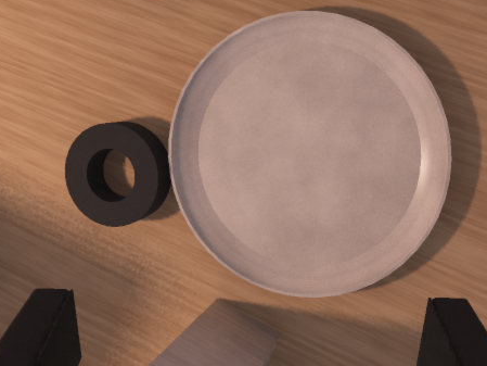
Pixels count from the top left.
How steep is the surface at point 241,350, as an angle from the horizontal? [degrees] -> 90
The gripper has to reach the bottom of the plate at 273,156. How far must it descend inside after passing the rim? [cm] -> 1
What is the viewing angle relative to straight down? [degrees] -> 20
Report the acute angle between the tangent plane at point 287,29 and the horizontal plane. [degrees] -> 32
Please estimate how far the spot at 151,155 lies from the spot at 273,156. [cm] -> 7
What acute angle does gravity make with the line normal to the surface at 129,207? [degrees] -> 0
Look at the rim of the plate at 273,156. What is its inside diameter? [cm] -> 15
